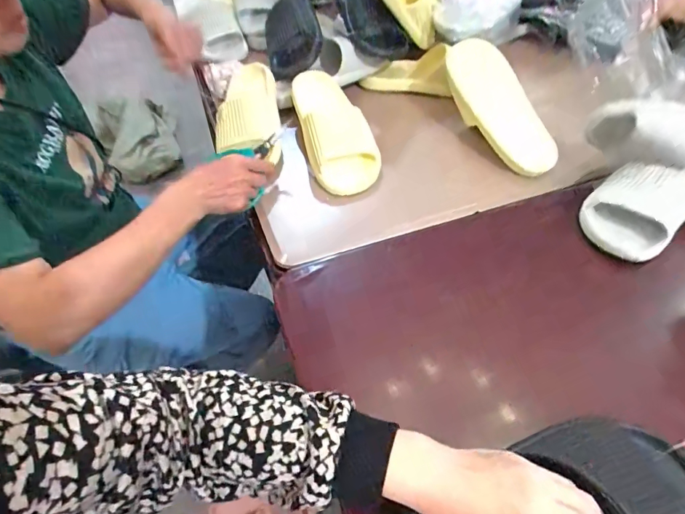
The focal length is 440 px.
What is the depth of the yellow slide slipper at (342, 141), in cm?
66.9
